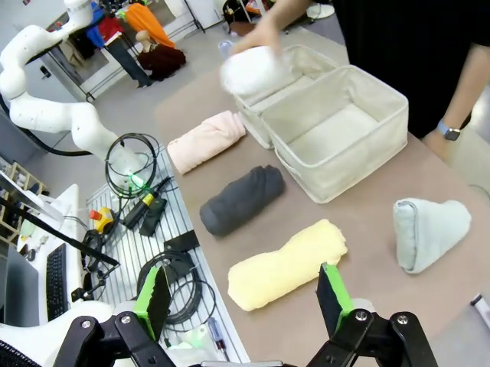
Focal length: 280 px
**Question:** Were both items moved onto the same ray from the camera without changing their distances, which would be the occluder, the grey roll at (241, 200) or the teal cone at (429, 230)?
**Answer:** The teal cone.

**Question:** Passing an item from the spot of the teal cone at (429, 230) to the spot of the grey roll at (241, 200), which image direction does it move: left or right?
**Answer:** Left.

**Question:** If a visual-servo error is the yellow roll at (287, 264)'s pixel position minus the teal cone at (429, 230)'s, does the x part of that error point right or left?
**Answer:** Left.

